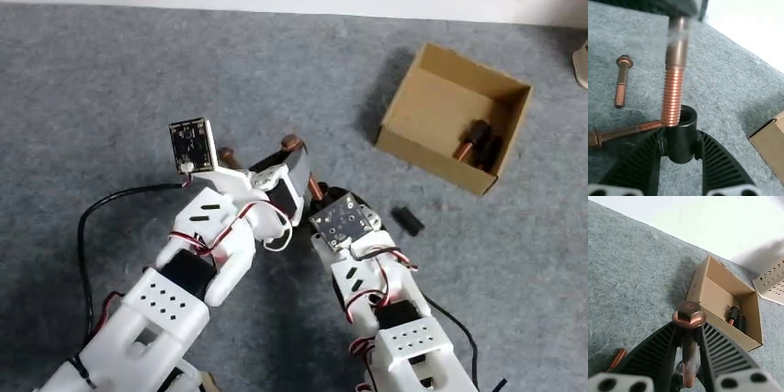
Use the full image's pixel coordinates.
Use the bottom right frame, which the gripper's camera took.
**Depth of the surface at (743, 339) from the viewer?**
32.4 centimetres

**Depth of the copper bolt at (689, 317) from the viewer?**
11.3 centimetres

**Depth of the surface at (767, 230) from the viewer?**
48.9 centimetres

**Depth of the surface at (713, 294) from the viewer?**
41.2 centimetres

**Depth of the surface at (677, 276) from the viewer?**
38.0 centimetres

**Depth of the surface at (655, 336) from the viewer?**
11.2 centimetres

**Is the surface at (649, 232) or the surface at (697, 307) the nearer one?**
the surface at (697, 307)

